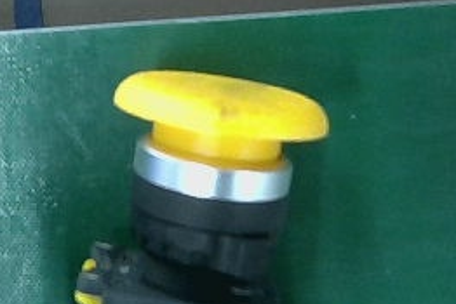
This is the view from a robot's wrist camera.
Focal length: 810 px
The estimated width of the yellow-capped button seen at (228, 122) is 18 millimeters.
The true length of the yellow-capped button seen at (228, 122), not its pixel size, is 42 millimeters.
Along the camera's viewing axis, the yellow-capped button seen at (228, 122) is 157 millimeters out.
